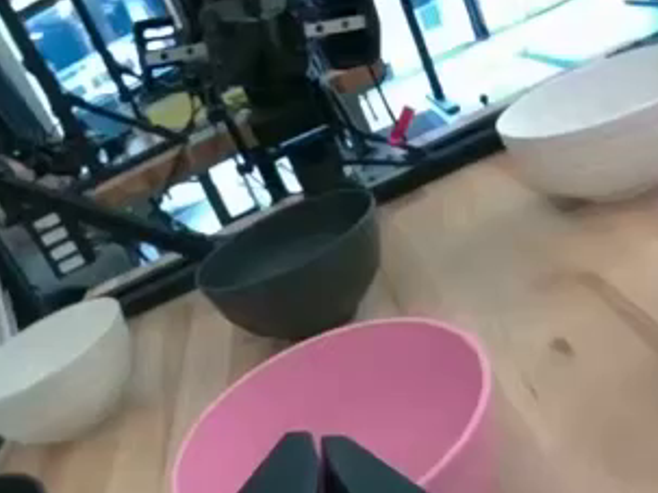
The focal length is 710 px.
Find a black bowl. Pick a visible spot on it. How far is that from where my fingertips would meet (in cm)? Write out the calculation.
Where the fingertips would meet: at (334, 462), depth: about 10.9 cm
Black bowl: at (285, 279), depth: about 46.8 cm
Forward = object depth - fingertip depth = 46.8 - 10.9 = 35.9 cm
Right of the fingertips: about 0.2 cm
Down from the fingertips: about -6.0 cm
Straight-line distance = sqrt(forward^2 + right^2 + down^2) = sqrt(35.9^2 + 0.2^2 + (-6.0)^2) = 36.4 cm
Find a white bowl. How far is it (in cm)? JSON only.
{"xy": [609, 124], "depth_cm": 44.9}
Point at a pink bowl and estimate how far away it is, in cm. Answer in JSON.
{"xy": [383, 381], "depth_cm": 36.2}
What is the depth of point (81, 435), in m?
0.582
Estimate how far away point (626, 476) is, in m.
0.300
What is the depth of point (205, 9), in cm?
51.8
